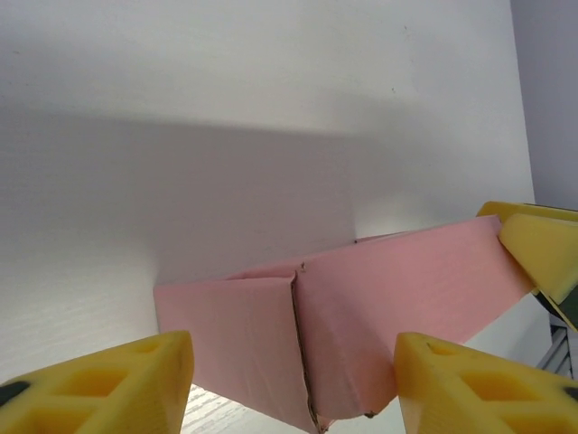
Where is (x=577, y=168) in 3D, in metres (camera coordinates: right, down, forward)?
(0.452, -0.075, 0.543)

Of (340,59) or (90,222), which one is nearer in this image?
(90,222)

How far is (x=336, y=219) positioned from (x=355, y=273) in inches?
5.86

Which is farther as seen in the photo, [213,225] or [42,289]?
[213,225]

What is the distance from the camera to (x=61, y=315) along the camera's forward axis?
5.57 inches

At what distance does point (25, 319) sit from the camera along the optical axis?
13.4 centimetres

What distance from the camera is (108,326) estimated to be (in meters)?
0.152

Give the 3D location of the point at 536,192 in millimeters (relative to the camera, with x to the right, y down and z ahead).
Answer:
(416, -41, 582)

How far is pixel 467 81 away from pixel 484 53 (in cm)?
8.8

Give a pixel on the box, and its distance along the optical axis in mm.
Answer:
[361, 316], 99 mm

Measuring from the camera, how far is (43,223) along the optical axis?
0.140 metres

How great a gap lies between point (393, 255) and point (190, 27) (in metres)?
0.161

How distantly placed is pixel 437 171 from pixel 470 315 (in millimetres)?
257

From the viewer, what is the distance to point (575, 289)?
135mm

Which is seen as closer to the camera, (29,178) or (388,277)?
(388,277)

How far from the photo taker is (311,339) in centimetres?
9.4

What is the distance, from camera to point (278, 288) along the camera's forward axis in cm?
9.9

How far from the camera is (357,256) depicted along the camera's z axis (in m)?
0.110
